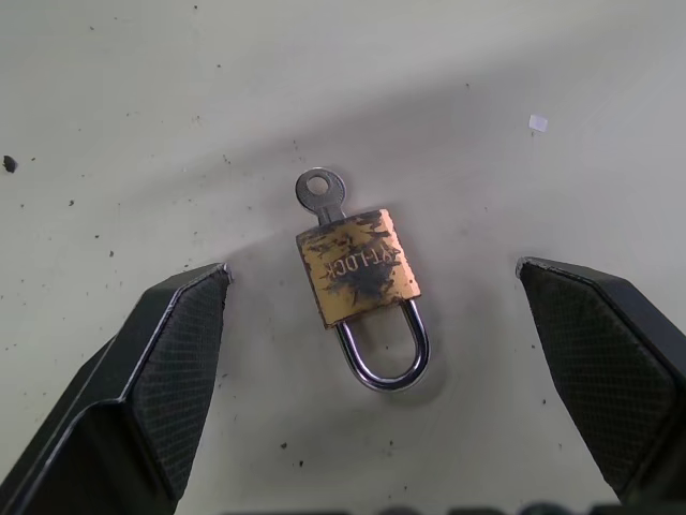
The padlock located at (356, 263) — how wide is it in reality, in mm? 23 mm
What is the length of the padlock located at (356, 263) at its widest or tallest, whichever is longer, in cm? 5.9 cm
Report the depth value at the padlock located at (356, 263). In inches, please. 3.9 in
